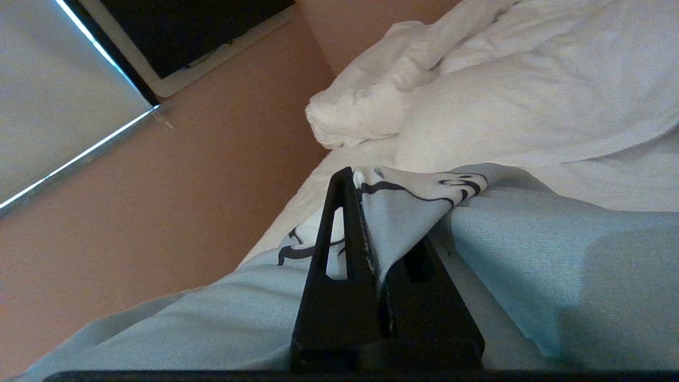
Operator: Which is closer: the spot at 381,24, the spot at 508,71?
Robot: the spot at 508,71
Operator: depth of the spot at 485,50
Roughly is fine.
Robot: 109 cm
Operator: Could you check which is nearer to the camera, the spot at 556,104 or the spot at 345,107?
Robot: the spot at 556,104
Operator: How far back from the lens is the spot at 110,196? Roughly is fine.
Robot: 143 cm
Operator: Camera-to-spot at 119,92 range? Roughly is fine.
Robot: 145 cm
